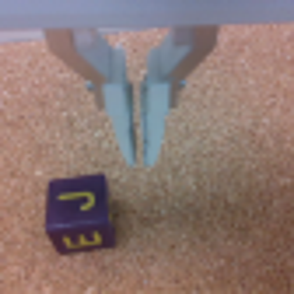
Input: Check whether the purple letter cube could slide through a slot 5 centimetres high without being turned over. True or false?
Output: true
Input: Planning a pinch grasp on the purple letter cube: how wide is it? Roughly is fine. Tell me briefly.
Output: I'd put it at 3 centimetres.
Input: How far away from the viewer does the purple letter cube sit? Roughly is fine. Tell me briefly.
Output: Its depth is about 21 centimetres.
